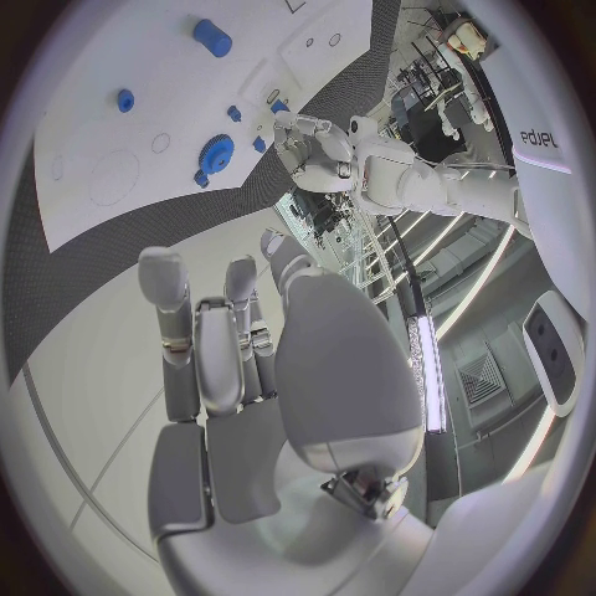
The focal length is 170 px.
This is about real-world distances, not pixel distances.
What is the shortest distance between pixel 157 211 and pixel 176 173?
0.071m

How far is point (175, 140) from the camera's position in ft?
0.466

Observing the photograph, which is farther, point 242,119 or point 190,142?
point 242,119

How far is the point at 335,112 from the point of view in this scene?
35.2 cm

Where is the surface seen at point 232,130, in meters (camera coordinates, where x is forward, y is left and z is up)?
(0.205, 0.094, 0.211)

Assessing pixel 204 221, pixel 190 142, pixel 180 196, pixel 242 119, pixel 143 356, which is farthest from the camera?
pixel 143 356

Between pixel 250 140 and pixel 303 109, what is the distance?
0.134 metres

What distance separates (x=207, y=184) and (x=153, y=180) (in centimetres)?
9.7

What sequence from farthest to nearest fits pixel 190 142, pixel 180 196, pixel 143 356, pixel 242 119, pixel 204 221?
1. pixel 143 356
2. pixel 204 221
3. pixel 180 196
4. pixel 242 119
5. pixel 190 142

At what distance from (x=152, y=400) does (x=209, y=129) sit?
1199 mm

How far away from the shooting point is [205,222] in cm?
40.6

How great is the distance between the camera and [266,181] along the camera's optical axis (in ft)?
1.623

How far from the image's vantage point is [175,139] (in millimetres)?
141

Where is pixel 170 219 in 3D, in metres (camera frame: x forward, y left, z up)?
(0.266, 0.239, 0.124)

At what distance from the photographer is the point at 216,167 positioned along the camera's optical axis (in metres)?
0.221

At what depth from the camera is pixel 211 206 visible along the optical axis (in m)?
0.364

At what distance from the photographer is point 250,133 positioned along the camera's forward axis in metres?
0.239

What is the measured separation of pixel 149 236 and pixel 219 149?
7.32 inches

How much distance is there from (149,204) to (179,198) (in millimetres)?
65

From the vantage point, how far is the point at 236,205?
48.0cm

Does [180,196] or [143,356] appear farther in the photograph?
[143,356]

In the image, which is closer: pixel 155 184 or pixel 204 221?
pixel 155 184

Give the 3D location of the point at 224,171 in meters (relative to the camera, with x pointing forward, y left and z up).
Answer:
(0.285, 0.136, 0.203)
